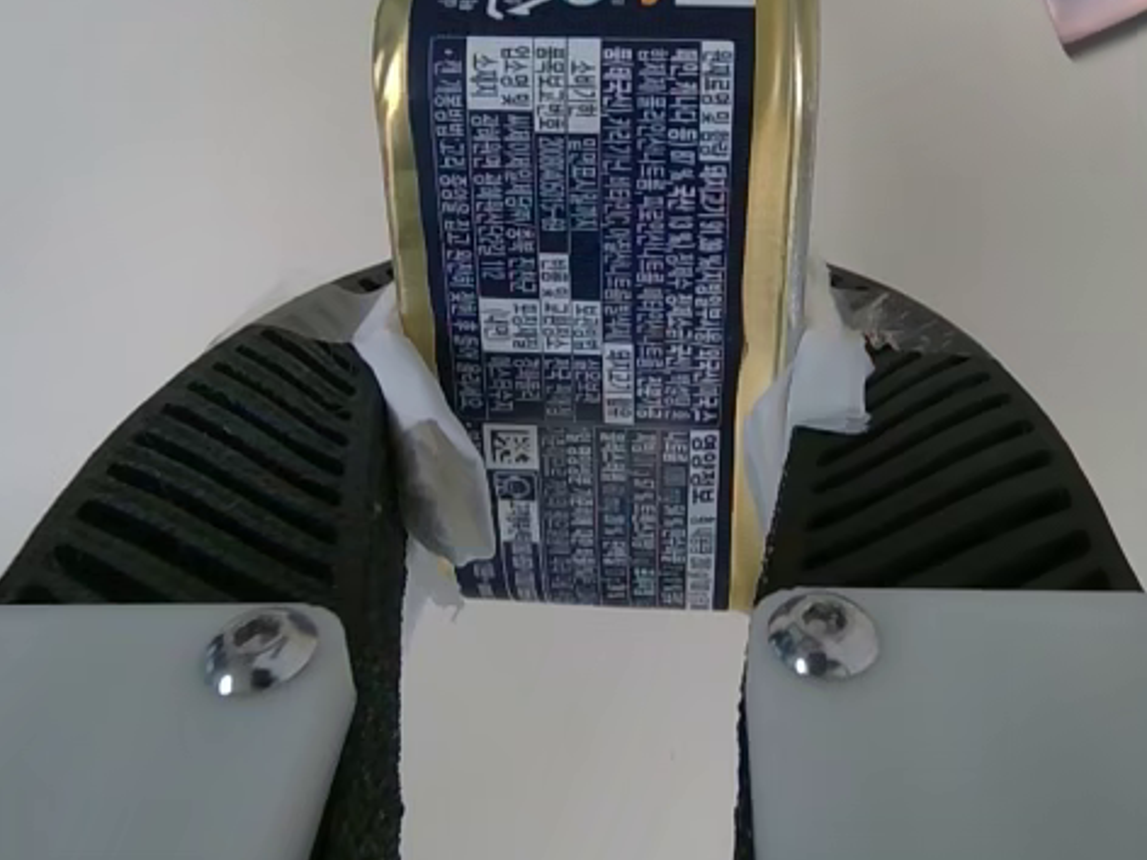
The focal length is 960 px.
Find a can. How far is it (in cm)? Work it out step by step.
Position in the image: (599, 112)
Opposite edges: (397, 273), (803, 273)
Size in the image = 803 - 397 = 406 px
Real size ≈ 4.3 cm
Distance from the camera = focal length · real size / size in the image = 960 · 4.3 / 406 = 10.2 cm
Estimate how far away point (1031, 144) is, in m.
0.255
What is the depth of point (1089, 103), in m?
0.252
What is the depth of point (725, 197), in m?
0.097
